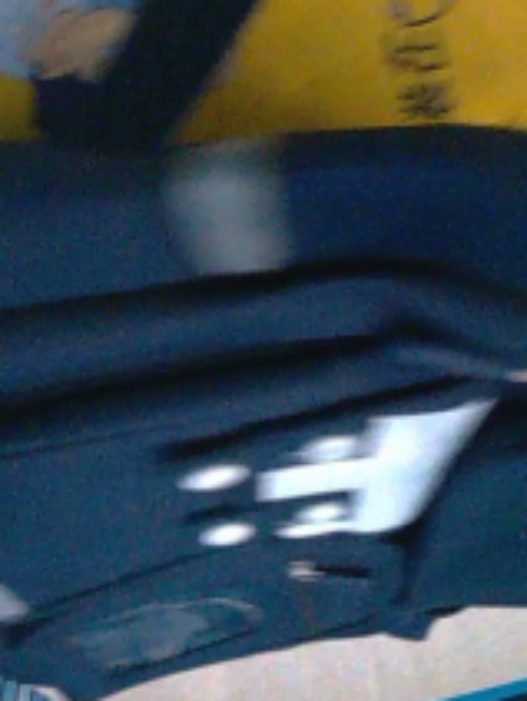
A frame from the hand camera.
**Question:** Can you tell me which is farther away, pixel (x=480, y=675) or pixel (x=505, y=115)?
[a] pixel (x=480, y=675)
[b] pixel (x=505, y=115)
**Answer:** a

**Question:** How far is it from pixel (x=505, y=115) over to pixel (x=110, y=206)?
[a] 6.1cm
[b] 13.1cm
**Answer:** b

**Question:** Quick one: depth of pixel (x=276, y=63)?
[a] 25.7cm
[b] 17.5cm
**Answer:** b

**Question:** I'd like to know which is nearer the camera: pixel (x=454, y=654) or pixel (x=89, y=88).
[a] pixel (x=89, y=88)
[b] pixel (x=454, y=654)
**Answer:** a

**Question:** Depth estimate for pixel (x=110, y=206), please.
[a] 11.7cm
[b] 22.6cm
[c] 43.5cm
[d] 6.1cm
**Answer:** a

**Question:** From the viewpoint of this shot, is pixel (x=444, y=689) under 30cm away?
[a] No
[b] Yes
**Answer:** a

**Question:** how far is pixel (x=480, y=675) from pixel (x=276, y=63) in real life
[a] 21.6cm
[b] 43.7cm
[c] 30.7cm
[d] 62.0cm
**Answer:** d

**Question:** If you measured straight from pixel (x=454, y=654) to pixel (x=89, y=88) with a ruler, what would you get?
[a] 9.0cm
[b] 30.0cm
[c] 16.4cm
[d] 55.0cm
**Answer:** d

